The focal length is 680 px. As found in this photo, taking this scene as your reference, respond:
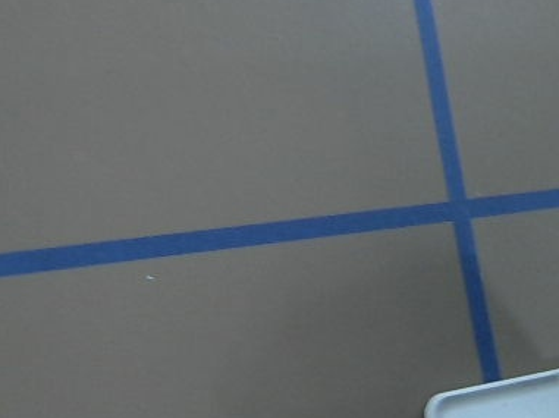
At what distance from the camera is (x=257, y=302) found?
1.038 ft

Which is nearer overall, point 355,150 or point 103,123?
point 103,123

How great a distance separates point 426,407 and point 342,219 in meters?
0.099

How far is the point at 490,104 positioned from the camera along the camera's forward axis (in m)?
0.361

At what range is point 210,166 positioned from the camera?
322 mm

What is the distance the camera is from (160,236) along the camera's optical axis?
31.2cm

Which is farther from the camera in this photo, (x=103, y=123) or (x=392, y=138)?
(x=392, y=138)

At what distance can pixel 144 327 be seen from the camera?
0.996ft

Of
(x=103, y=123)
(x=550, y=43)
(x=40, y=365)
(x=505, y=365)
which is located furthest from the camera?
(x=550, y=43)

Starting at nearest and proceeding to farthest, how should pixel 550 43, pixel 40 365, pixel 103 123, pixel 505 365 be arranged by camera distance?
pixel 40 365
pixel 103 123
pixel 505 365
pixel 550 43

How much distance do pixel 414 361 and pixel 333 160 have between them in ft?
0.348

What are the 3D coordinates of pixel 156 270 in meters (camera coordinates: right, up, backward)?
(-0.055, -0.028, -0.309)

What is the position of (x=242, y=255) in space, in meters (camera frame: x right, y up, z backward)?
(-0.017, -0.022, -0.319)

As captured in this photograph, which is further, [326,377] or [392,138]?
[392,138]

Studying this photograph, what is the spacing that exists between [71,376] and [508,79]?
0.265 metres

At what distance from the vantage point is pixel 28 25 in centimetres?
31.4

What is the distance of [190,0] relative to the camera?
1.093 feet

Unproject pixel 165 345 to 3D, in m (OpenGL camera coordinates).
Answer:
(-0.051, -0.061, -0.304)

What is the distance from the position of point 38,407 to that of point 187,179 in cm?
11.7

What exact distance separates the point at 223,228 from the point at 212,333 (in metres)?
0.049

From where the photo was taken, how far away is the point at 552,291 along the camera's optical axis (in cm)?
35.1

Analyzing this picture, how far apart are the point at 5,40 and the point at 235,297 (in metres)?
0.154

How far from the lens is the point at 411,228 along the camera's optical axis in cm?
34.0
